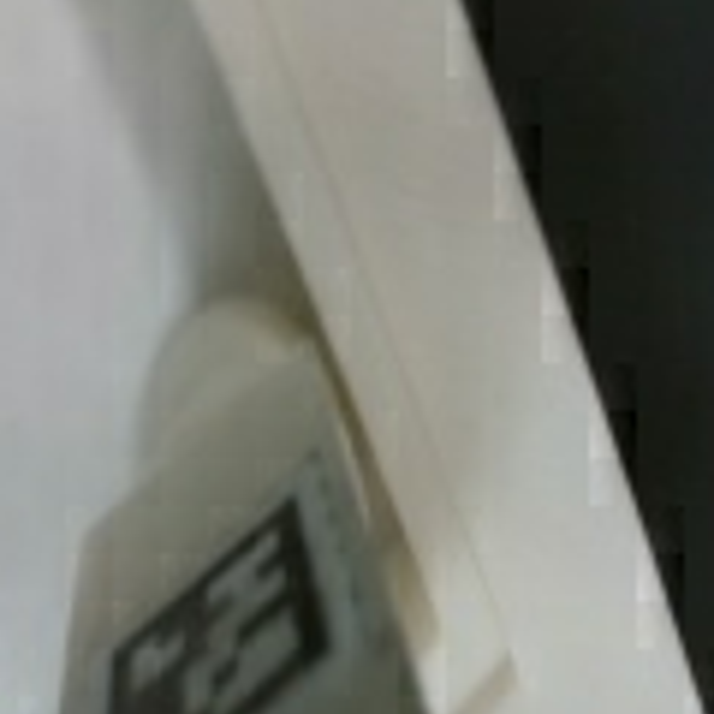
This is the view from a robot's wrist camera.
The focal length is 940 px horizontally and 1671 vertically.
**Question:** Camera-to-point (80, 455) range?
**Answer:** 14.2 cm

**Question:** What's the depth to point (324, 455)?
**Answer:** 10.1 cm

**Question:** How much distance separates the camera from point (603, 615)?
**Answer:** 12.9 cm

**Question:** If I'm looking through this camera, how far away is point (258, 383)?
**Answer:** 12.1 cm

**Question:** How far is it from point (80, 455) over to point (324, 455)?
**Answer:** 5.7 cm

